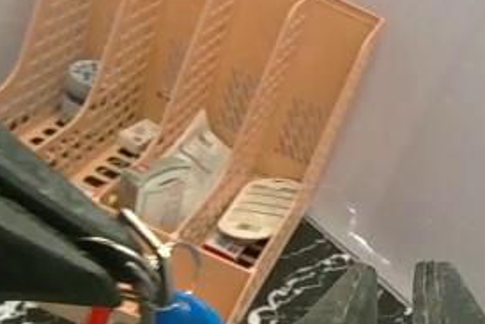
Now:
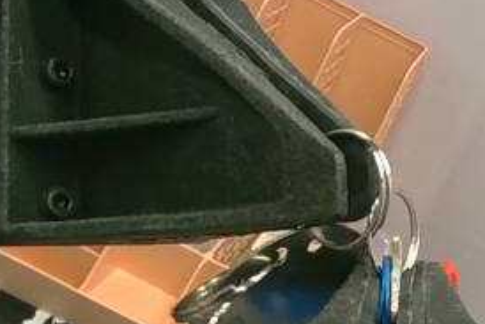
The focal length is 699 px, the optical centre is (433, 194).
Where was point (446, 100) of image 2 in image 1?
[404, 70]
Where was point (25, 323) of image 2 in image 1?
out of view
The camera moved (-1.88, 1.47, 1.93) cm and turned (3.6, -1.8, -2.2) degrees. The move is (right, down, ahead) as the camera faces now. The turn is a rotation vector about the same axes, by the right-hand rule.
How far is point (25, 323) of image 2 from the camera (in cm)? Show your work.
In image 1: out of view, so can't triangulate
Depth by eye ≈ 60.1 cm
